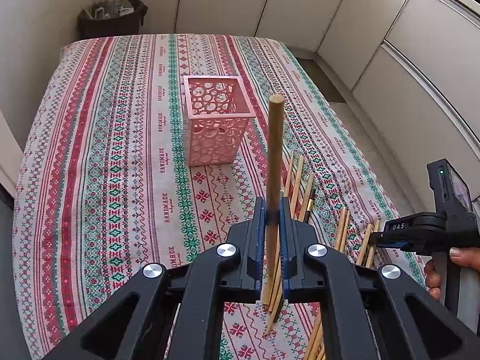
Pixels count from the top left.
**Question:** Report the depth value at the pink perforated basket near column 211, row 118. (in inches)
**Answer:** 9.6 inches

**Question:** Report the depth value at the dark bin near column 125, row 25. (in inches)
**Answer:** 23.8 inches

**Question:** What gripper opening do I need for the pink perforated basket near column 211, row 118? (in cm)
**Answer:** 7.2 centimetres

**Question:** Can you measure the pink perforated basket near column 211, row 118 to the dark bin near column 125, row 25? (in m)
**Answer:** 0.681 metres

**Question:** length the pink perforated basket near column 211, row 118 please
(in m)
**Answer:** 0.117 metres

